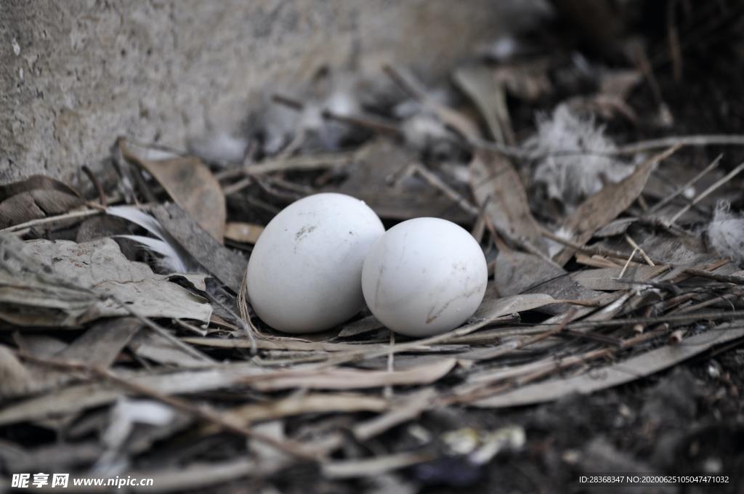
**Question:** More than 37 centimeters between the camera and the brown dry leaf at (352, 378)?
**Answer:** no

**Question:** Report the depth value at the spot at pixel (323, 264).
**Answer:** 23.7 centimeters

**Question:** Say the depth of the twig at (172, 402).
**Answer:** 19.3 centimeters

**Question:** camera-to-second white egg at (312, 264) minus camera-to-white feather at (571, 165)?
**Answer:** -6.4 centimeters

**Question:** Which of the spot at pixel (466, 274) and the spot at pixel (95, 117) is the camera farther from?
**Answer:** the spot at pixel (95, 117)

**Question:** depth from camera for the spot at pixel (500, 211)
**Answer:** 29.1 centimeters

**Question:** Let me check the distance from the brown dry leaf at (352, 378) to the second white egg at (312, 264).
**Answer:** 3.8 centimeters

